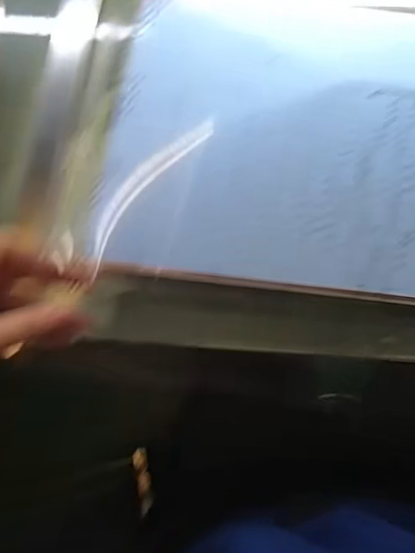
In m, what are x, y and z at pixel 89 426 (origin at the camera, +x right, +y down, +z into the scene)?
(-0.114, 0.155, 0.599)

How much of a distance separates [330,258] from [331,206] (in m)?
0.04

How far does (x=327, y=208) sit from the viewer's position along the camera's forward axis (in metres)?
0.38

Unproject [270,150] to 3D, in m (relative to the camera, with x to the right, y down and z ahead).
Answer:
(0.056, -0.109, 0.378)

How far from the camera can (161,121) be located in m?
0.36

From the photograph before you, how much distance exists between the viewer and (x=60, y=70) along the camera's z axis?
448mm

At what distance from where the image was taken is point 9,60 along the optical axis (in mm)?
457

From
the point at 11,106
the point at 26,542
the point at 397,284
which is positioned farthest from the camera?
the point at 26,542

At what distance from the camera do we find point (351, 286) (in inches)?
14.11

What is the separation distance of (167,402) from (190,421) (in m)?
0.04

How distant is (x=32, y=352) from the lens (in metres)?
0.56

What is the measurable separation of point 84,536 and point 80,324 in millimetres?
339

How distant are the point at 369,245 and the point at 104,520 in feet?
1.42

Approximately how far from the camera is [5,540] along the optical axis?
1.823ft

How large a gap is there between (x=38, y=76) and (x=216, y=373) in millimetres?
395

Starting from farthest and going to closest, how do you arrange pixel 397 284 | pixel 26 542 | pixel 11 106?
pixel 26 542
pixel 11 106
pixel 397 284

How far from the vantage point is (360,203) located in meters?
0.37

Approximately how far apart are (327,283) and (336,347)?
0.05 m

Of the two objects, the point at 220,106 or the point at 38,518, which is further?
the point at 38,518

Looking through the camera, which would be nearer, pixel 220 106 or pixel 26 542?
pixel 220 106

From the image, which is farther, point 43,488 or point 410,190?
point 43,488

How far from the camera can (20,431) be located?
22.10 inches

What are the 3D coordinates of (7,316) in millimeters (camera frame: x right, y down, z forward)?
(-110, 18, 324)
